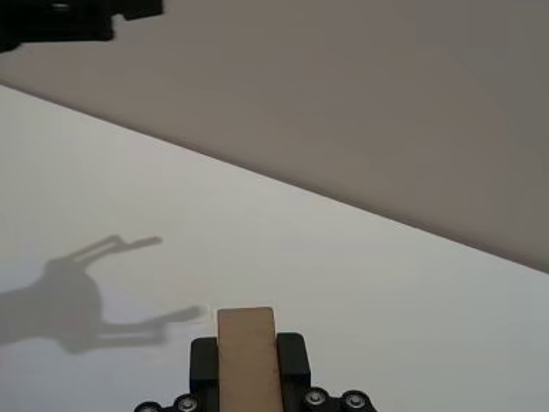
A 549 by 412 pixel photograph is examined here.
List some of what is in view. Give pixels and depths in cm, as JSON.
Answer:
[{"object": "stamp", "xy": [247, 387], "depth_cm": 15.2}]

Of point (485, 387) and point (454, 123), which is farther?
point (454, 123)

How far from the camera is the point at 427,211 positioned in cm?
44.0

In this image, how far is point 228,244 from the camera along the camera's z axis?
0.418 metres

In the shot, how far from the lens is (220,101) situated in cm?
51.4

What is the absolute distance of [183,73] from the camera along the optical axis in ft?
1.725

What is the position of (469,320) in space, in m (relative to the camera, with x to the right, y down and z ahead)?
(0.123, 0.072, 0.362)

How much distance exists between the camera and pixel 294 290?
37.7cm

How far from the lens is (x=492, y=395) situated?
1.026 feet

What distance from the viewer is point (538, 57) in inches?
14.16

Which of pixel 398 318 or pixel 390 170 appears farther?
pixel 390 170

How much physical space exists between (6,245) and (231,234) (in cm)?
16.9

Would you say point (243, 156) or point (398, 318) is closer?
point (398, 318)

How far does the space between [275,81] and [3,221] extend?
9.81 inches

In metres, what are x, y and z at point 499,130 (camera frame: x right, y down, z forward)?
(0.152, -0.051, 0.389)

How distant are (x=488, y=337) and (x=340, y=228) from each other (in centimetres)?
13.7

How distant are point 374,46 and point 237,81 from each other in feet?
0.435

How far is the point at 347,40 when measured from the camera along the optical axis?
0.424m
